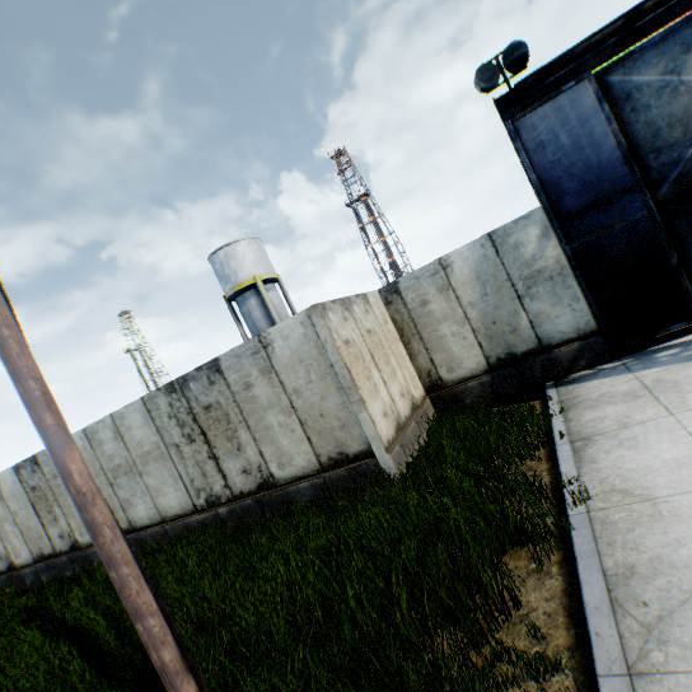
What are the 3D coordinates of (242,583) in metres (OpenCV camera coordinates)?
(-1.55, 3.57, 6.23)

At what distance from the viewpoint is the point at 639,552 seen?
352 cm

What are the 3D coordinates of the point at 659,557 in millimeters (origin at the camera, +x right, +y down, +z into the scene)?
(2670, 1799, 3374)

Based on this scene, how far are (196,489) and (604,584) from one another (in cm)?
832

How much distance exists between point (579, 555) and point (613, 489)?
111cm

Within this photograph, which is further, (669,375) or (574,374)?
(574,374)

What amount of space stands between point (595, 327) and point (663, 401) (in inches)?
116

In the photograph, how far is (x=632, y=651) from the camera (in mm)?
2772

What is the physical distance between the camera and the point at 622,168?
304 inches

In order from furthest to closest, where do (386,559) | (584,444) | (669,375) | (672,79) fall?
(672,79)
(669,375)
(584,444)
(386,559)

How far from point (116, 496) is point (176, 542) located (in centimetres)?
252

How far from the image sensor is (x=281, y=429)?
321 inches

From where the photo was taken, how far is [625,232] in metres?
7.91

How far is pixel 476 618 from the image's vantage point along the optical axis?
12.0ft

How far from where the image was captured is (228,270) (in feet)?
95.4

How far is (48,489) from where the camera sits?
11.8 metres

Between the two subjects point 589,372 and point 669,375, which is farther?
point 589,372

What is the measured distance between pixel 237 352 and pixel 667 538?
23.1ft

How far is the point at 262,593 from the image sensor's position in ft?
18.5

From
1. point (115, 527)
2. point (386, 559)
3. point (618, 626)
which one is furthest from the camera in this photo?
point (386, 559)

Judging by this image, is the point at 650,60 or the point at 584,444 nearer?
the point at 584,444

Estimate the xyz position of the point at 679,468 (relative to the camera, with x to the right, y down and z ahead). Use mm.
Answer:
(3634, 1333, 4295)

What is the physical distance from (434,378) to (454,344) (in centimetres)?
102
